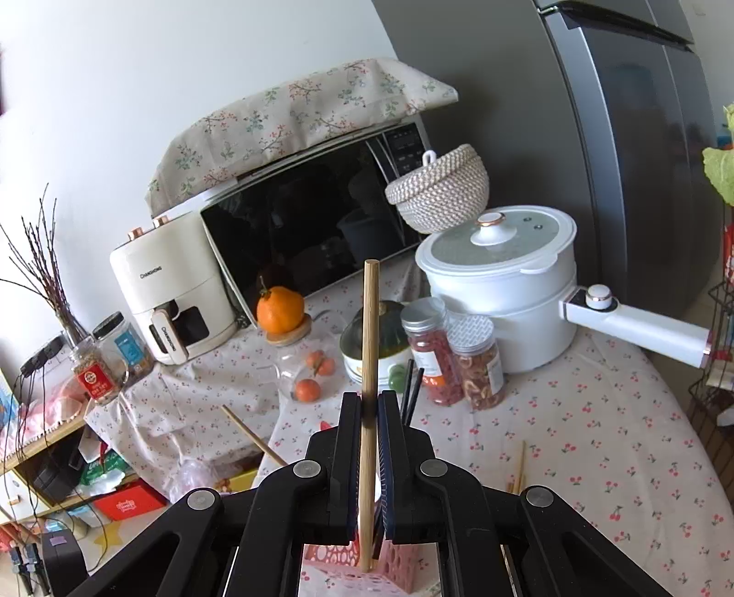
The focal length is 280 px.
what's the gap in depth from pixel (546, 498) to pixel (149, 426)
=> 22.6 inches.
For this image, is the microwave @ (312, 215) less than 10 inches away from the camera? (yes/no)
=> No.
Work out how much farther pixel (140, 506) lies from the camera than pixel (369, 339) does.
=> 24.7 inches.
please estimate depth for pixel (451, 376)
=> 17.4 inches.
At what distance from the camera does pixel (483, 271) appear?
=> 14.9 inches.
